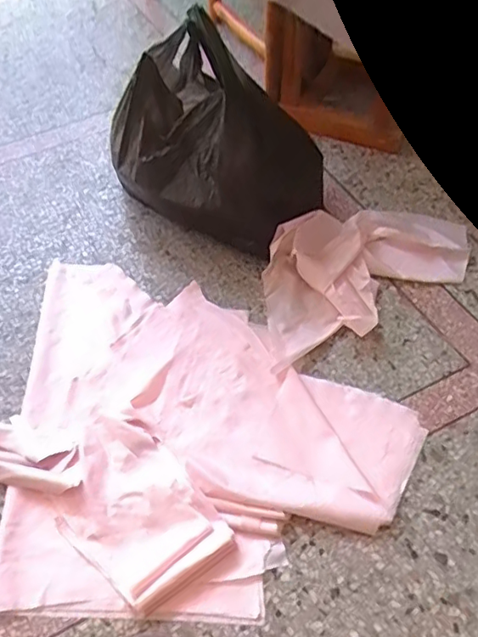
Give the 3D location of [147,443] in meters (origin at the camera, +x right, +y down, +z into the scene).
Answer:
(-0.134, 0.183, 0.808)

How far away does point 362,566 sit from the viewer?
718 millimetres

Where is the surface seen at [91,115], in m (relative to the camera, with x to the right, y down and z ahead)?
(-0.337, -0.460, 1.290)

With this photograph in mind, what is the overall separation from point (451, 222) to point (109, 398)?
0.705m

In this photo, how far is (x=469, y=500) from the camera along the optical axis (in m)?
0.765

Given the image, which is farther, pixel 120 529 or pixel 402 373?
pixel 402 373

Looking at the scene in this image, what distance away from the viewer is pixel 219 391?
0.863m

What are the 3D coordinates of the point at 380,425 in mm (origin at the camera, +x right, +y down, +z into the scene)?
(211, 159, 835)

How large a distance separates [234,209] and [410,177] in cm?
41.0

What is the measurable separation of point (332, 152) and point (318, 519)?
76.3 cm

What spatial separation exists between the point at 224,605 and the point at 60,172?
0.906 metres

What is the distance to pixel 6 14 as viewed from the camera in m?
1.515

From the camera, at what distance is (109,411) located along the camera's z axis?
2.768ft

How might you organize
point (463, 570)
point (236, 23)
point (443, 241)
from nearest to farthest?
point (463, 570), point (443, 241), point (236, 23)

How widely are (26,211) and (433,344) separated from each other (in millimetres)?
809

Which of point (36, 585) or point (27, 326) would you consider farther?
point (27, 326)

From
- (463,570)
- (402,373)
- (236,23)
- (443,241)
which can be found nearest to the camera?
(463,570)

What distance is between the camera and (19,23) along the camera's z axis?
5.192 ft

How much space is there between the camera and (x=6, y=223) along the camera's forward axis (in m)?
1.101

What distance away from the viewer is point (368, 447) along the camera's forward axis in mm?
810

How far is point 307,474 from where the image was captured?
782 millimetres

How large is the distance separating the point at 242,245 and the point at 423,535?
1.851ft

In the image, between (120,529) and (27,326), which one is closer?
(120,529)
